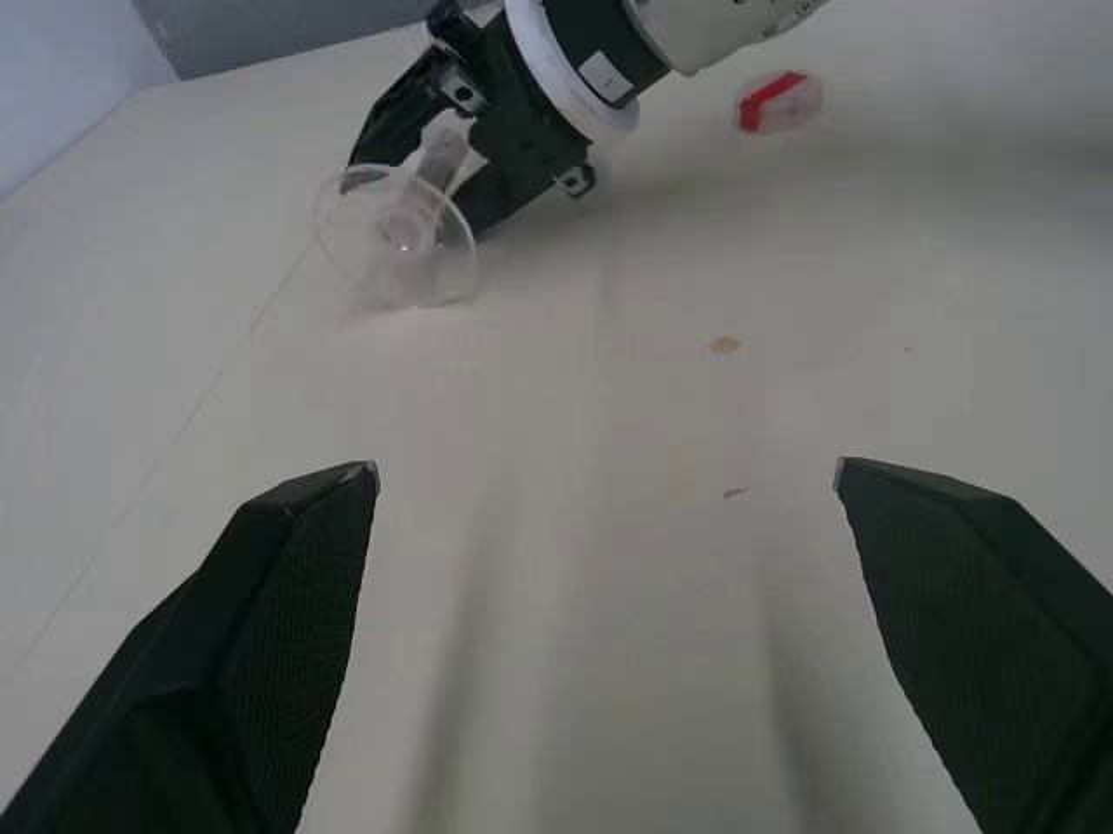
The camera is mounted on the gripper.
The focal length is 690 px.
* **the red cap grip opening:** 4.1 cm
